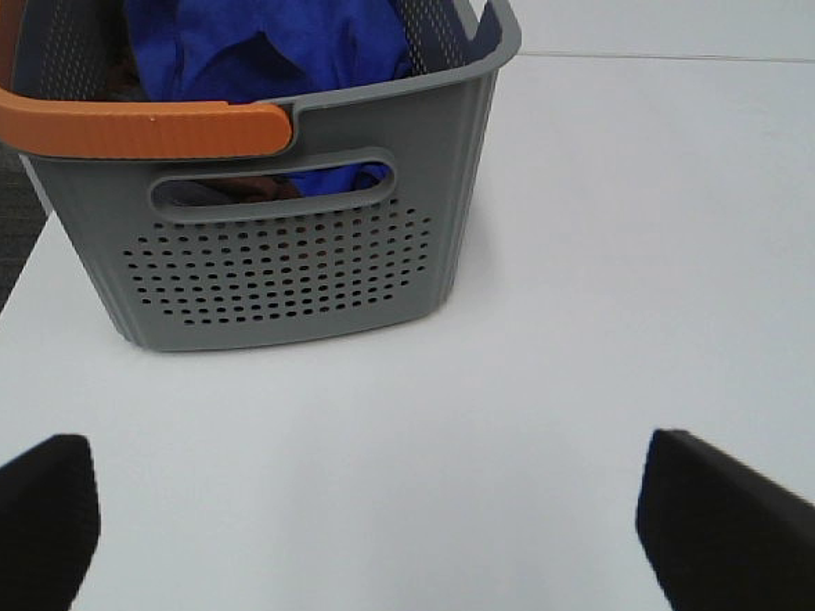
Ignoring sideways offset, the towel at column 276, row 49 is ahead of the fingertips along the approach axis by 40 centimeters.
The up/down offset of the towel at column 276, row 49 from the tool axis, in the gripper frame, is 7 centimeters up.
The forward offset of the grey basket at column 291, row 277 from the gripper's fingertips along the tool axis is 27 centimeters.
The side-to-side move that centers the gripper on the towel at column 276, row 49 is 6 centimeters to the left.
